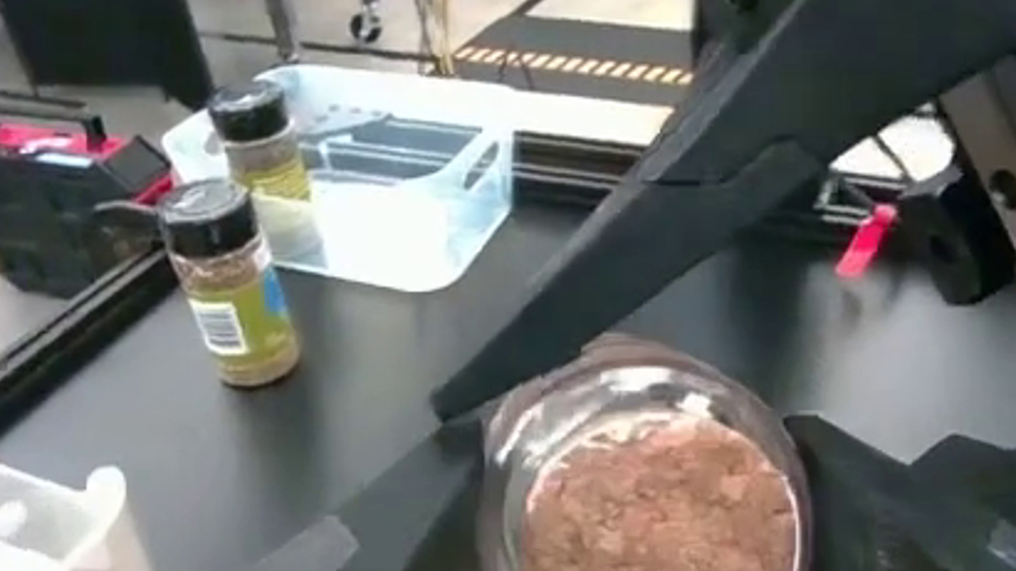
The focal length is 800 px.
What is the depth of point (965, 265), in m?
0.14
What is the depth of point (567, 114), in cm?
66.6
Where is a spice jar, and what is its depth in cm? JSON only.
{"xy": [218, 248], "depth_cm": 37.8}
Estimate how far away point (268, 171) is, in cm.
47.6
